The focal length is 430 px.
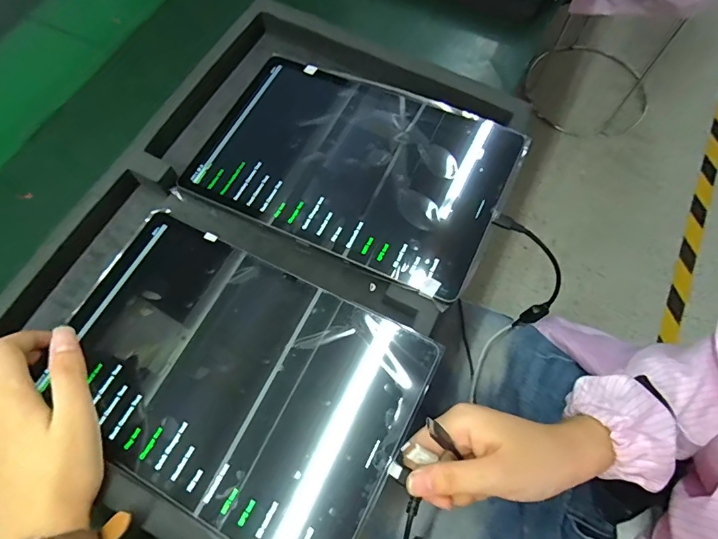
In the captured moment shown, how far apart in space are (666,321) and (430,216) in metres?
1.086

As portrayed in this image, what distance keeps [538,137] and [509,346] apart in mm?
977

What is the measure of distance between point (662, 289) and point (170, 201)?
1.266 metres

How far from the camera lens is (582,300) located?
1.123 meters

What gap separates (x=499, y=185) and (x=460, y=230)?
5.3 centimetres

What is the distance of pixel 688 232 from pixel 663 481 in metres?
1.197

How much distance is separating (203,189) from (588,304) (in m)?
1.056

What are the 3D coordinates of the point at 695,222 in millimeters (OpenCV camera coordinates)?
(945, -133, 1221)

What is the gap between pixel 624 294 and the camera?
45.28 inches

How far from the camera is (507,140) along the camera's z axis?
37.0 centimetres

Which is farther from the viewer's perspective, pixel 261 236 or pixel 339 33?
pixel 339 33

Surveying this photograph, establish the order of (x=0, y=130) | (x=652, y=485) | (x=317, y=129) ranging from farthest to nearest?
1. (x=0, y=130)
2. (x=317, y=129)
3. (x=652, y=485)

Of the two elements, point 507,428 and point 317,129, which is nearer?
point 507,428

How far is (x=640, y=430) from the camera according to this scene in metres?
0.292

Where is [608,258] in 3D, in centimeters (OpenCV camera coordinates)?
(68.5, -3.0, 119.2)

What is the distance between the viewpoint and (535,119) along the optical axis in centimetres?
125.3

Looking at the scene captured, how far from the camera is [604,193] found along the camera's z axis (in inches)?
49.83

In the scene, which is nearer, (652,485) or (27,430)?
(27,430)

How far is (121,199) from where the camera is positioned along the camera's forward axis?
14.86 inches

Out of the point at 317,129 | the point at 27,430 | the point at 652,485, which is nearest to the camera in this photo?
the point at 27,430

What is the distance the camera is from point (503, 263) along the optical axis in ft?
3.892

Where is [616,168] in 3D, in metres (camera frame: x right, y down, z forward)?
(0.760, -0.298, 1.283)

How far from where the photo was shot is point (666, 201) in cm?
124.7
